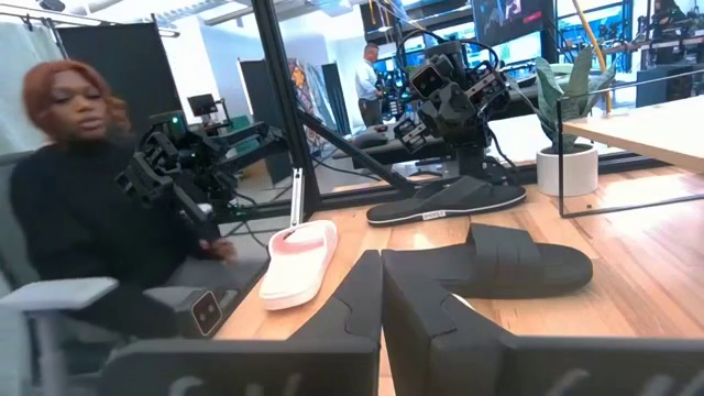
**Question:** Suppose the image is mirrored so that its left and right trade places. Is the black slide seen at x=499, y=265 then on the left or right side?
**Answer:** left

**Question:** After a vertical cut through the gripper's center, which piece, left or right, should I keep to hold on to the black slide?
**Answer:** right

